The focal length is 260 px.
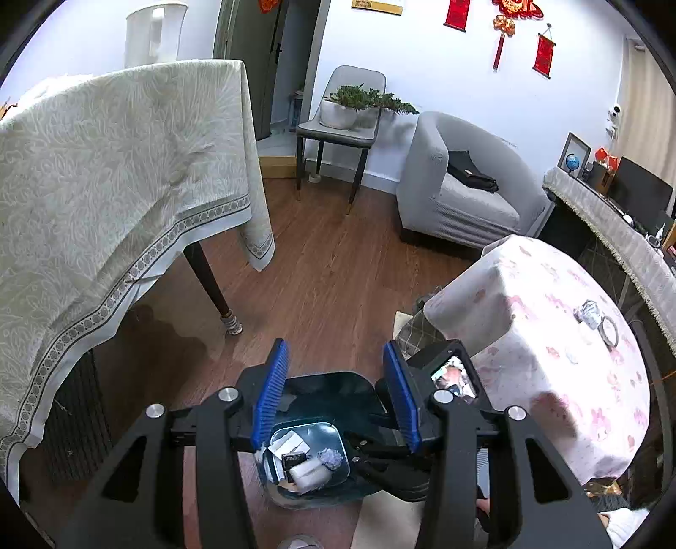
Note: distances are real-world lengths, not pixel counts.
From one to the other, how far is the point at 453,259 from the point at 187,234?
124.2cm

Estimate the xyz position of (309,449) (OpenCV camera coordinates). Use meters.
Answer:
(-0.063, 0.399, 0.517)

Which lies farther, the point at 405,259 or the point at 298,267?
the point at 405,259

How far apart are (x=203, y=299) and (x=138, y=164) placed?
692 mm

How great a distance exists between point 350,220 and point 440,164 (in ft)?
1.880

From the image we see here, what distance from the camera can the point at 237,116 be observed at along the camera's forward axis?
0.322 m

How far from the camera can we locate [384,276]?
3.500ft

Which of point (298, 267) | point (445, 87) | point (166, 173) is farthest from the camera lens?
point (445, 87)

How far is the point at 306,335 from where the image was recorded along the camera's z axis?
0.807 meters

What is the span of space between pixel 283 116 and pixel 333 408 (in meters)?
3.145

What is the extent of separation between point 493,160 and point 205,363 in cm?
170.7

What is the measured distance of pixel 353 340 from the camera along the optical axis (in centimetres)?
82.0

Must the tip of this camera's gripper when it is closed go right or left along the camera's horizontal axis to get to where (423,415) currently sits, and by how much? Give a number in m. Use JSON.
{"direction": "right", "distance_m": 0.027}

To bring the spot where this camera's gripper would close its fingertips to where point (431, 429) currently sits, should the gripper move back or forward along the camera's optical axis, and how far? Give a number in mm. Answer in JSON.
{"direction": "back", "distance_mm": 67}

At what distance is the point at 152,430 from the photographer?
0.180 feet

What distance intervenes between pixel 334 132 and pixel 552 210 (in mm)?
1417

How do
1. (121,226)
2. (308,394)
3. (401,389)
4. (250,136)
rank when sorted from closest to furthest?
1. (401,389)
2. (121,226)
3. (250,136)
4. (308,394)

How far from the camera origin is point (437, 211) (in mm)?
1079

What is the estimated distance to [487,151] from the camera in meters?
1.222

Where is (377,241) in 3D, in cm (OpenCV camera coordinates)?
(20.4, -18.7, 125.2)

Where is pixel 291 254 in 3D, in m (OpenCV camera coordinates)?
(-0.187, -0.107, 1.077)

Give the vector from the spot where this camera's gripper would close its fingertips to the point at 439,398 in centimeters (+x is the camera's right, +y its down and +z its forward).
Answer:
(3.4, 0.3, -5.8)

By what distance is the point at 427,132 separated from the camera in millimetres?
966

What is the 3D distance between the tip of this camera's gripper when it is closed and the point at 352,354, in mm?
680

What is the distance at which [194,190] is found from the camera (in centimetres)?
32.6

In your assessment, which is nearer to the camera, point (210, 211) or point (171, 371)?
point (210, 211)

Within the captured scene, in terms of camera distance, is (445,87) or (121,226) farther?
(445,87)
